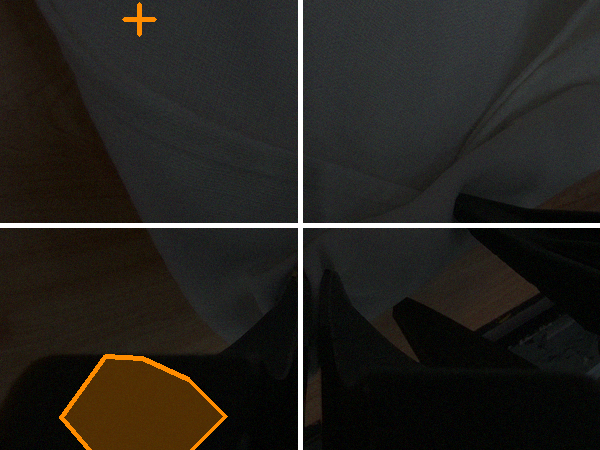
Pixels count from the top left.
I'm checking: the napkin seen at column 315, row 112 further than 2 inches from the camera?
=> yes
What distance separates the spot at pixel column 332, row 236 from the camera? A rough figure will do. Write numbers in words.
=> six inches
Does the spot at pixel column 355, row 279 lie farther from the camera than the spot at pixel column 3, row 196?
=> yes
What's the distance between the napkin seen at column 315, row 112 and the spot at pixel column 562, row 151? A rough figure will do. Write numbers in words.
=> five inches
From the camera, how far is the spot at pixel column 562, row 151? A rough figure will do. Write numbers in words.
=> seven inches
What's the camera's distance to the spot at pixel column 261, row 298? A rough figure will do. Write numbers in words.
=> six inches
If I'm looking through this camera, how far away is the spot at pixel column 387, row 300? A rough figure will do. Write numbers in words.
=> seven inches
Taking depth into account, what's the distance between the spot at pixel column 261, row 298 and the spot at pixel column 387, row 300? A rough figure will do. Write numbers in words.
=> two inches
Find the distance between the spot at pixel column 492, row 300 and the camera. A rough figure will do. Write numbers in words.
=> ten inches
